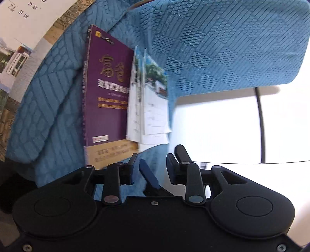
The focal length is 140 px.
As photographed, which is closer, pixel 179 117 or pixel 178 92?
pixel 178 92

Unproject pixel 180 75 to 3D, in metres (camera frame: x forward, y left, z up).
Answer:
(0.428, -0.078, 0.147)

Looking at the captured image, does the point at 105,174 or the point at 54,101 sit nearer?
the point at 105,174

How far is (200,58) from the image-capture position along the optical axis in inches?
13.97

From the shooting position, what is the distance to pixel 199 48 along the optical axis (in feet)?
1.071

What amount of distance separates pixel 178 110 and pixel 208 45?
35.5cm

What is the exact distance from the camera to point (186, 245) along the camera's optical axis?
3.5cm

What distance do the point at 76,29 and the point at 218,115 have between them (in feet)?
1.823

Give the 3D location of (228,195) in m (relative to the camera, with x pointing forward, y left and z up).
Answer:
(0.057, -0.035, -0.035)

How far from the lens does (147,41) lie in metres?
0.310

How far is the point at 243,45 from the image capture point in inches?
11.33

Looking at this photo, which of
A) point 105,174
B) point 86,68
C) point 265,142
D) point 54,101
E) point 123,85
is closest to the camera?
point 105,174

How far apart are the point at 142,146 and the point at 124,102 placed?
10.5 cm

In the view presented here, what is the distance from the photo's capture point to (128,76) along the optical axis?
26.8 cm

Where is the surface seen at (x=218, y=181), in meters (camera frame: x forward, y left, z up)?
(0.073, -0.037, -0.034)

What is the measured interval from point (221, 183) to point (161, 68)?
385mm

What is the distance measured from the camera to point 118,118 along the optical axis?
0.243 m

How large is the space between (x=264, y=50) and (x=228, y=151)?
1.196 ft

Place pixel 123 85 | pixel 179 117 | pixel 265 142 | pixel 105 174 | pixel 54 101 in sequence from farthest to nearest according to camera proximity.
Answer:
1. pixel 179 117
2. pixel 265 142
3. pixel 123 85
4. pixel 54 101
5. pixel 105 174

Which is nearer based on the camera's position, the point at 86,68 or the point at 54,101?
the point at 54,101

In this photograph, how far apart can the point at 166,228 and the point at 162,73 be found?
0.412 metres

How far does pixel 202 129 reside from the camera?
561 mm

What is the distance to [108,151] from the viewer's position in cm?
21.8
